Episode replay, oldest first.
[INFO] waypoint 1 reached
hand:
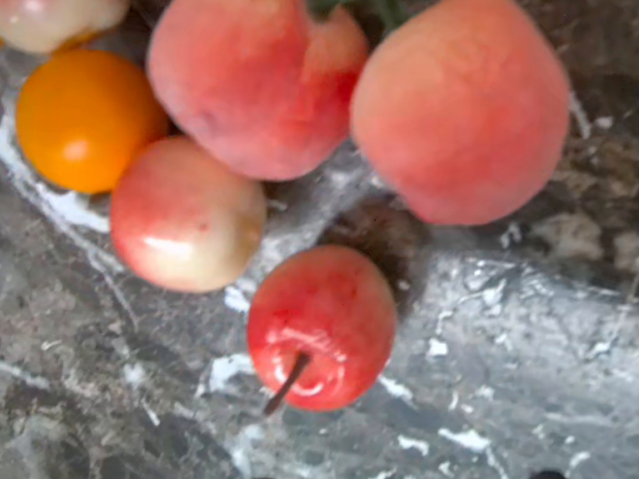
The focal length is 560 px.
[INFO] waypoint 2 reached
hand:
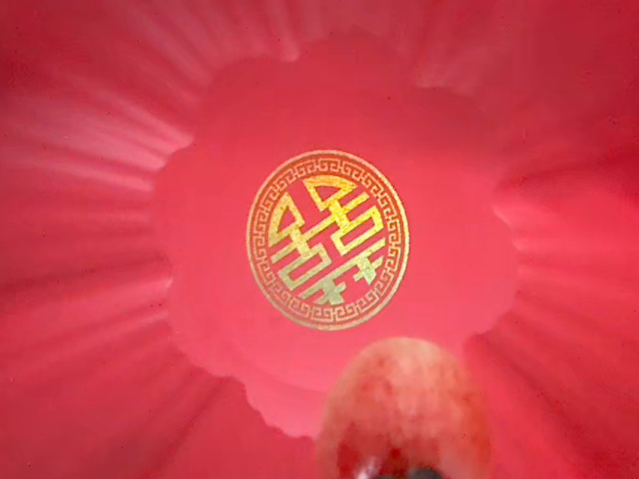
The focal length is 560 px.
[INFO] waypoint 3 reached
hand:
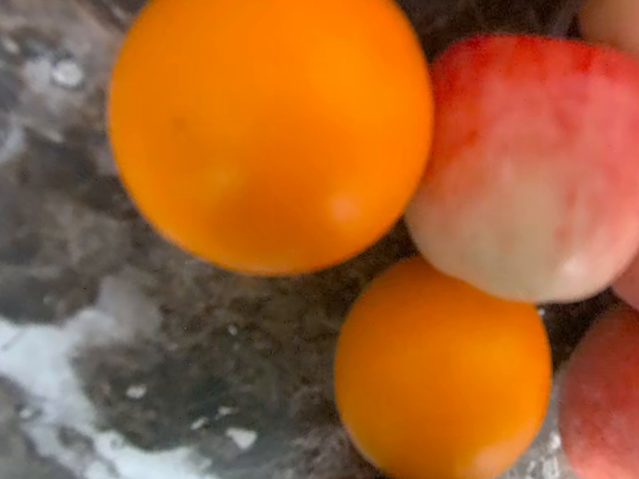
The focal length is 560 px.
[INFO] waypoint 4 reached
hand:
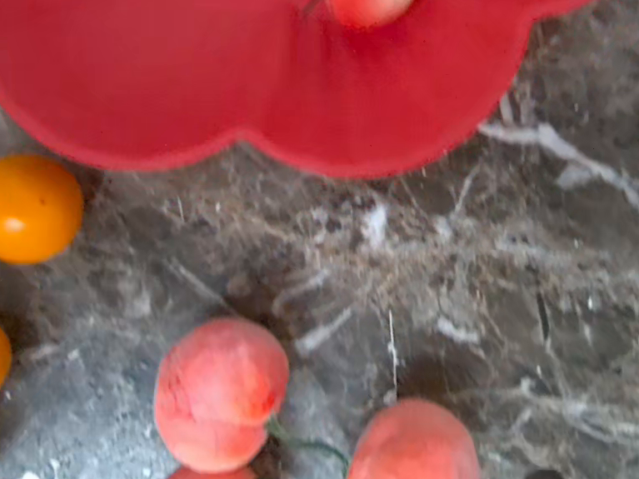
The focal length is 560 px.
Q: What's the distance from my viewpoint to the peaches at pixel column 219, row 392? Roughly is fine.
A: 17 cm
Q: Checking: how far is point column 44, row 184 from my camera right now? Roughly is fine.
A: 19 cm
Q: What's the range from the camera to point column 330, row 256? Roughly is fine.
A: 21 cm
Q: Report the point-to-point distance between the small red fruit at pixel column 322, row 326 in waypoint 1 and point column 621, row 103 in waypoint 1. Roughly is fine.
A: 8 cm
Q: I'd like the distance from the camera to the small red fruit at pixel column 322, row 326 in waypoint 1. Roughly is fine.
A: 12 cm
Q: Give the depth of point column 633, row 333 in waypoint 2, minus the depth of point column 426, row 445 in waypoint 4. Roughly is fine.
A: -2 cm
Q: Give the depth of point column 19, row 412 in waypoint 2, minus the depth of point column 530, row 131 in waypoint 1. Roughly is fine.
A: 12 cm
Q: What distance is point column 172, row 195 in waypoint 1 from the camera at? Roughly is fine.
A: 13 cm
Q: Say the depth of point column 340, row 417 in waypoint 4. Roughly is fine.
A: 21 cm
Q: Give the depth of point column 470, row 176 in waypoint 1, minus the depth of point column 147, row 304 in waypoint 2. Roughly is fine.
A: -13 cm
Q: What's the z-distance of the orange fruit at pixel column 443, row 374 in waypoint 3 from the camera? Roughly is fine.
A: 8 cm
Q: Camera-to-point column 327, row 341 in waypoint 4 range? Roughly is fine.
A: 21 cm
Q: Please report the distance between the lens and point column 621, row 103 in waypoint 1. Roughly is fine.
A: 11 cm
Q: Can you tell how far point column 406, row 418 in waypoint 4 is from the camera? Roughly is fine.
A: 18 cm
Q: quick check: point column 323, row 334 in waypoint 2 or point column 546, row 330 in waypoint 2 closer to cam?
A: point column 546, row 330 in waypoint 2
